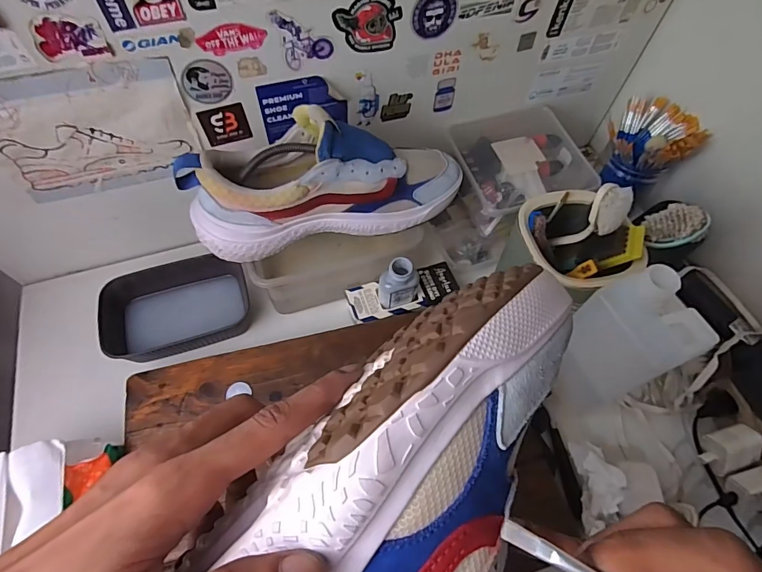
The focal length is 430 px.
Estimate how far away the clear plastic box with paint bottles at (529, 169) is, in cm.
59.9
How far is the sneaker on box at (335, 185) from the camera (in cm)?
45.4
